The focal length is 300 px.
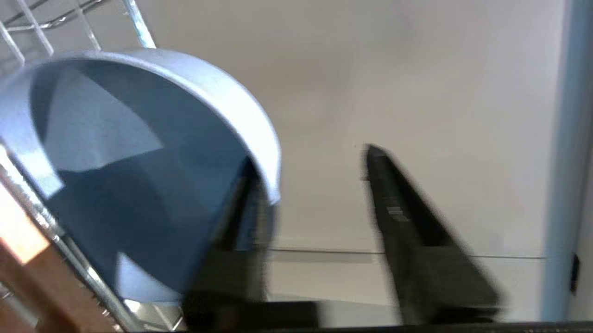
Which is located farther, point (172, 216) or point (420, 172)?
point (420, 172)

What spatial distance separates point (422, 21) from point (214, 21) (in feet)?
0.511

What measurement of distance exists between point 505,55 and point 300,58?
0.458ft

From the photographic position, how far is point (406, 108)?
23.3cm

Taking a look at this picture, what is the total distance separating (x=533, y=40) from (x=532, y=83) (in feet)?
0.091

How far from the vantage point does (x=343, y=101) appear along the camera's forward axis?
246mm

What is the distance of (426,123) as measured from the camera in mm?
235

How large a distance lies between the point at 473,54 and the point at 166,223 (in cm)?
22.2

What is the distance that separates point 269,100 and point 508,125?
18.7 centimetres

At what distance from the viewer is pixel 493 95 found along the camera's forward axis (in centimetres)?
20.9

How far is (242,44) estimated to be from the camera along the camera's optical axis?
0.243 metres

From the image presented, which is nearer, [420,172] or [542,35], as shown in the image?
[542,35]

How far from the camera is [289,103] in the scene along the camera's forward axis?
0.261 m

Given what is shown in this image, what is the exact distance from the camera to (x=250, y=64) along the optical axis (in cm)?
25.2

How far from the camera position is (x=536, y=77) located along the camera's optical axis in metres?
0.193

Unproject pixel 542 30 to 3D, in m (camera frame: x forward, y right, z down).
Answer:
(0.179, 0.147, -0.083)

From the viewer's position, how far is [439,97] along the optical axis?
0.221m

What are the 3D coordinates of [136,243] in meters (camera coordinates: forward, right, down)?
(0.164, -0.088, 0.041)

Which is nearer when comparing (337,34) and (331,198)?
(337,34)

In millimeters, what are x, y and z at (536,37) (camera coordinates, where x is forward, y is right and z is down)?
(181, 146, -80)

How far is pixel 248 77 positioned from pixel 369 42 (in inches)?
4.13
